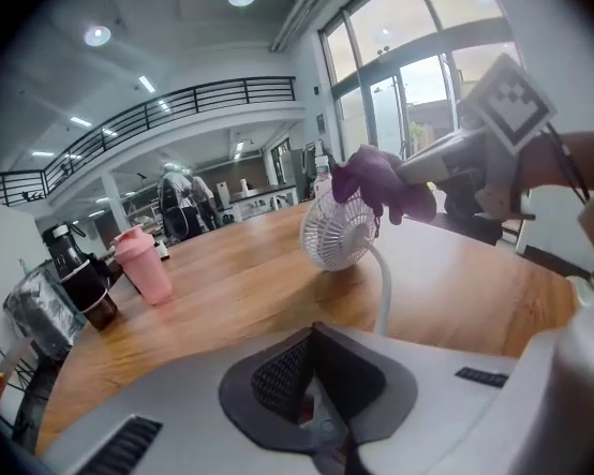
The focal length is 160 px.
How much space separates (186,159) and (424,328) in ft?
19.82

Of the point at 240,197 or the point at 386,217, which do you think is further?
the point at 240,197

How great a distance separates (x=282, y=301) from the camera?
23.6cm

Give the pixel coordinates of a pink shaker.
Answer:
(145, 264)

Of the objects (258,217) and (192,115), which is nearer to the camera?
(258,217)

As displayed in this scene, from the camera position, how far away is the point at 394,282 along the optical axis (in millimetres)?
217

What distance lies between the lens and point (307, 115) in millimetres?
3654

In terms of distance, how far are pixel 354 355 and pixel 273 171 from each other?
5301mm

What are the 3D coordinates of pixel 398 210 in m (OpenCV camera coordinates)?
(0.131, -0.036, 0.187)

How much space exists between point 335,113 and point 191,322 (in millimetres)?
4308

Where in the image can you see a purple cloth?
(379, 184)

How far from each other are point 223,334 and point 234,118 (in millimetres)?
4451

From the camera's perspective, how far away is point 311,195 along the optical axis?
4157mm

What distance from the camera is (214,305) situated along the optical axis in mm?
256

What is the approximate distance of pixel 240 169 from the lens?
4891 millimetres

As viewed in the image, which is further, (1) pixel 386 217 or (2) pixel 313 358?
(1) pixel 386 217

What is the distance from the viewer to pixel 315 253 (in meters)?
0.23

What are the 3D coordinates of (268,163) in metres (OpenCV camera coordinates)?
(-0.900, -2.302, 4.807)

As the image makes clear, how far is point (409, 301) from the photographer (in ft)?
0.58
